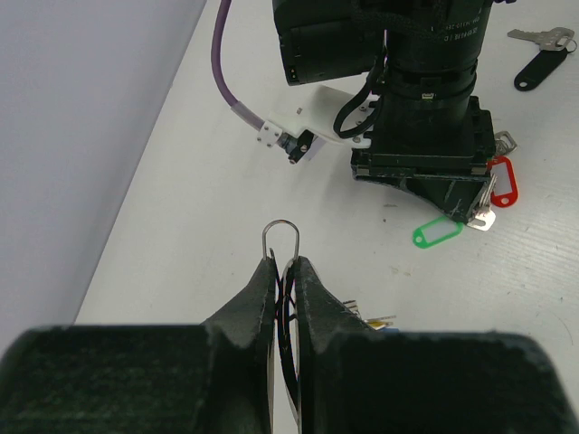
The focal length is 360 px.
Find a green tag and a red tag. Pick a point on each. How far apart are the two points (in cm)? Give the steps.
Green tag: at (441, 230), depth ≈ 34.1 cm
Red tag: at (505, 194), depth ≈ 31.8 cm
Difference in the image plane ≈ 5.9 cm
Depth difference = 34.1 - 31.8 = 2.3 cm
Distance = sqrt(difference in the image plane^2 + depth difference^2) = sqrt(5.9^2 + 2.3^2) = 6.3 cm
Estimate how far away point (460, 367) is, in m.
0.032
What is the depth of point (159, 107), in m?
0.648
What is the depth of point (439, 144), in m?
0.252
